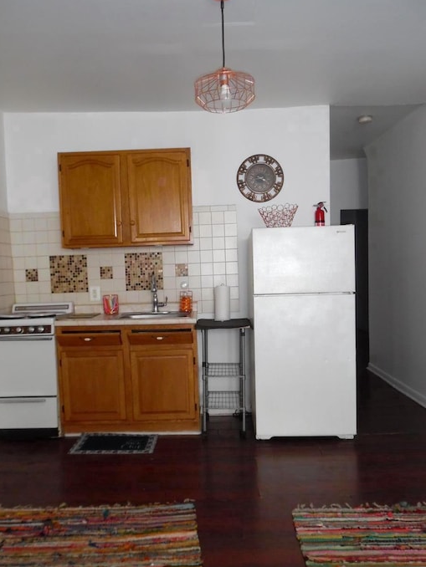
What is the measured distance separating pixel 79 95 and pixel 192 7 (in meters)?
1.40

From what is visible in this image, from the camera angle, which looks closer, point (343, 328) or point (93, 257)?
point (343, 328)

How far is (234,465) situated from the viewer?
2827 millimetres

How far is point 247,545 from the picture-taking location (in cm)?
196

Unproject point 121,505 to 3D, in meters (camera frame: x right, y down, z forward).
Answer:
(-0.48, 1.18, 2.32)

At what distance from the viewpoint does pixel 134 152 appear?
3557mm

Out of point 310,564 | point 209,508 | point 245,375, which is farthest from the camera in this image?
point 245,375

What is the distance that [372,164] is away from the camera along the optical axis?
5399 millimetres

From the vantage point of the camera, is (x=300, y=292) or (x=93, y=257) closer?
(x=300, y=292)

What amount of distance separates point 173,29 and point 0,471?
2.85 metres

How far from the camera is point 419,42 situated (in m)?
2.84

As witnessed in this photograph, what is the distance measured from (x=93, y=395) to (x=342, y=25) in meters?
2.89

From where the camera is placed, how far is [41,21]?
2.43m

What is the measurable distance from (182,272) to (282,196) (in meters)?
1.05

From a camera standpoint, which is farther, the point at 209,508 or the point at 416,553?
the point at 209,508

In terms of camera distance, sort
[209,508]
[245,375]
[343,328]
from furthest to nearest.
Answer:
[245,375] > [343,328] > [209,508]

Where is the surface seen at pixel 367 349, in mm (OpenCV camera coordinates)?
(2081, 901, 6127)

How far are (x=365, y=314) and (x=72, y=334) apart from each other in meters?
4.36

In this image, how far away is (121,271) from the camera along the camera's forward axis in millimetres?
3851

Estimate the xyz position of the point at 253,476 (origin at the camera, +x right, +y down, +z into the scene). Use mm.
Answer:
(241, 1159, 2664)

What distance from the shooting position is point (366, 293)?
21.0 feet

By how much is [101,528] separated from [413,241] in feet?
11.8

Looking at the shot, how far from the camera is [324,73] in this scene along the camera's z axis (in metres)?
3.23
